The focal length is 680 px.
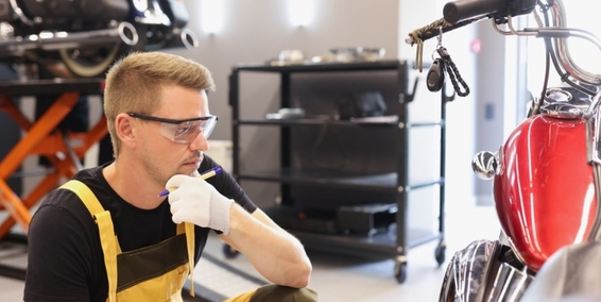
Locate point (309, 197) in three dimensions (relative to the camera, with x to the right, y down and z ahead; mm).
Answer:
(61, 315, 4655)

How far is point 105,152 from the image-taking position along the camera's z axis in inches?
165

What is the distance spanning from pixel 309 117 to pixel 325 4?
2.87 ft

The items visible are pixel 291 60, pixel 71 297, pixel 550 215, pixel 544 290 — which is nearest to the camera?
pixel 544 290

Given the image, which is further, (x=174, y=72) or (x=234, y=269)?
(x=234, y=269)

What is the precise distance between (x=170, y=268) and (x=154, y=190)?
0.63 ft

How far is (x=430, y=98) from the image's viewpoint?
4.41 metres

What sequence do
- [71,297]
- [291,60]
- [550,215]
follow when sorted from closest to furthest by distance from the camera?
[550,215] → [71,297] → [291,60]

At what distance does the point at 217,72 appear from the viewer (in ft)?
16.7

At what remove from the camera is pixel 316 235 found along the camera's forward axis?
386cm

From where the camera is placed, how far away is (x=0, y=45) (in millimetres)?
3868

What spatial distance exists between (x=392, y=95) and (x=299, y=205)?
1.00 meters

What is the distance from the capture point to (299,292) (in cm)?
162

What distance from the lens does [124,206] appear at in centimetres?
155

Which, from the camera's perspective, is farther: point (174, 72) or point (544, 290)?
point (174, 72)

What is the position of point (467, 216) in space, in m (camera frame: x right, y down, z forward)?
(1.40, 0.55, 5.74)

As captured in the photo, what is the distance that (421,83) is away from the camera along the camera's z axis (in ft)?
13.5

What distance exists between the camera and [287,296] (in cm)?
161

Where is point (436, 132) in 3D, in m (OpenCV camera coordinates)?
(0.88, -0.12, 4.42)

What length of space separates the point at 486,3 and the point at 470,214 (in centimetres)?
505

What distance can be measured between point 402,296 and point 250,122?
1.50 meters

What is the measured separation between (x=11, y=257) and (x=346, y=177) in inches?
80.3

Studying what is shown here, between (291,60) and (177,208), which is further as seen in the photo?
(291,60)
